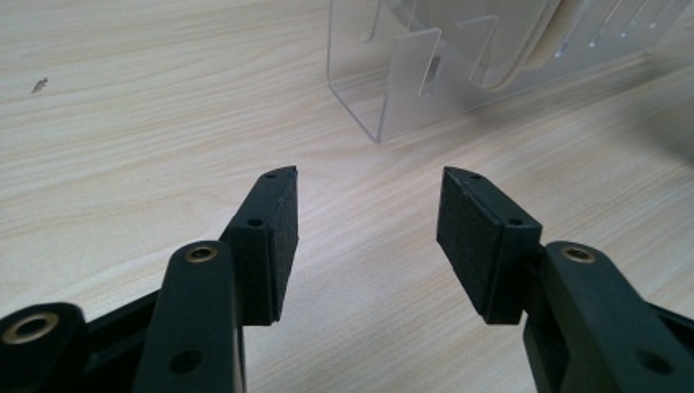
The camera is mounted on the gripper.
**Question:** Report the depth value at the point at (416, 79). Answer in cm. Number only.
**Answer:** 19.1

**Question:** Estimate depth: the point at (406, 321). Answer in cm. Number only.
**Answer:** 15.3

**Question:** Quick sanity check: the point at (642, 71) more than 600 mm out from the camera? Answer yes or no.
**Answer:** no

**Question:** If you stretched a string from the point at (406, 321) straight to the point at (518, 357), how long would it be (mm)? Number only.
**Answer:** 48

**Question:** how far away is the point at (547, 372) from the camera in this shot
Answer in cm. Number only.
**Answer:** 6.6

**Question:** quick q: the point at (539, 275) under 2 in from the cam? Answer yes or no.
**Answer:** no

